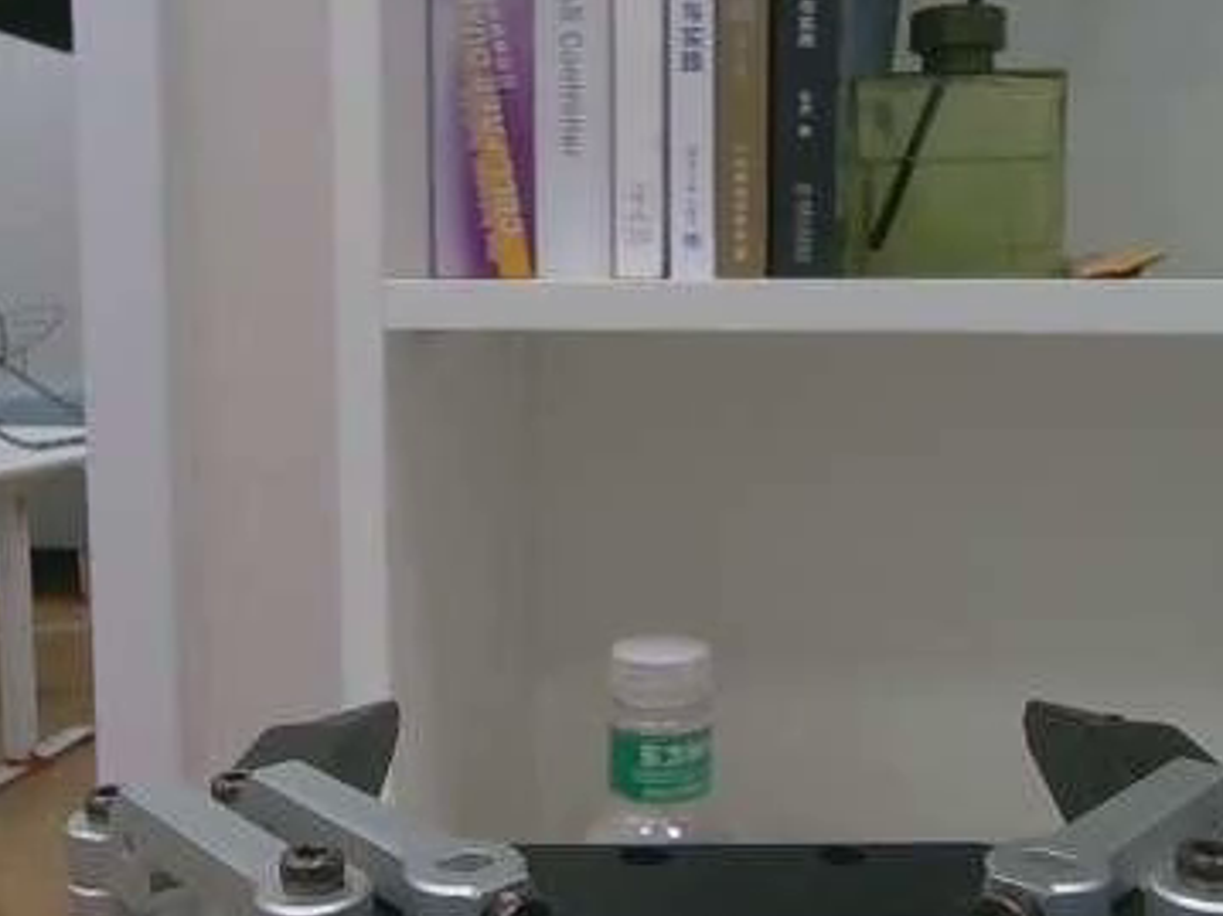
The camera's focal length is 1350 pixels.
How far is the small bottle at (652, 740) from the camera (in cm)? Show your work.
Real size ≈ 3.8 cm
Opposite edges: (612, 737), (711, 746)
Size in the image = sqrt((711 - 612)^2 + (746 - 737)^2) = 99 px
Depth = focal length * real size / size in the image = 1350 * 3.8 / 99 = 51.8 cm
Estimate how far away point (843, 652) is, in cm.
71.8
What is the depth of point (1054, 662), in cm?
70.3
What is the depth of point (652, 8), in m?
0.518
